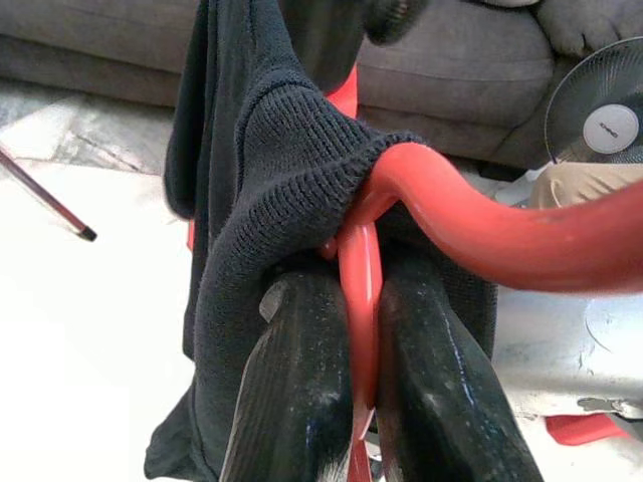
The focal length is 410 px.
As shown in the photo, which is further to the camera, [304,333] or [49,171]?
[49,171]

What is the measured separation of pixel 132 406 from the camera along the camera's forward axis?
2.473 feet

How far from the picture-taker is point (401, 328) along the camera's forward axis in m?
0.065

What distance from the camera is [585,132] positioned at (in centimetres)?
88.5

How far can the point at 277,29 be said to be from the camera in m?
0.130

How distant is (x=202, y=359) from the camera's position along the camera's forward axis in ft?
0.383

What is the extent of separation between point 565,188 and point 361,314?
2.551ft

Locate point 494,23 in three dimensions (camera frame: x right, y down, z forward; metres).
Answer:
(0.373, -0.483, 0.888)

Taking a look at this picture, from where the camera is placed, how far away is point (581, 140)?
904mm

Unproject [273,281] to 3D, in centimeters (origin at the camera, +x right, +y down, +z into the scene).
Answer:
(-1.1, 0.8, 8.5)

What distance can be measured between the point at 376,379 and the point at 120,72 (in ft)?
3.713

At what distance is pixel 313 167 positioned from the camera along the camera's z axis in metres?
0.078

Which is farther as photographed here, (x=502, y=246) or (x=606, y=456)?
(x=606, y=456)

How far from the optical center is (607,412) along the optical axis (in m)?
0.225

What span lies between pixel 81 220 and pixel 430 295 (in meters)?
0.978

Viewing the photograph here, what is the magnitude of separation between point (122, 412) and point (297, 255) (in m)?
0.816

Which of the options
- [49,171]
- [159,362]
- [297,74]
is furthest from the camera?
[49,171]

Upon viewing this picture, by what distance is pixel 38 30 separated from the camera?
879 mm

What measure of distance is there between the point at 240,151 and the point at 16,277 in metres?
0.962

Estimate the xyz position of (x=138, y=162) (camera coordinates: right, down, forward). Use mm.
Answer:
(-479, -209, 1046)

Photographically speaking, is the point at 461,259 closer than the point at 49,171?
Yes

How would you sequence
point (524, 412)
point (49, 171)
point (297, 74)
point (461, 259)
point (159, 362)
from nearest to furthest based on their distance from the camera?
point (461, 259) < point (297, 74) < point (524, 412) < point (159, 362) < point (49, 171)

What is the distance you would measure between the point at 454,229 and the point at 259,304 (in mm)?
49
